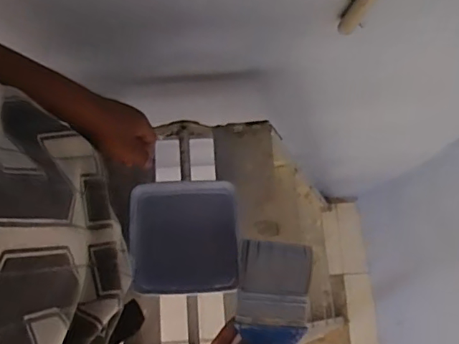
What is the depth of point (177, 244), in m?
0.74
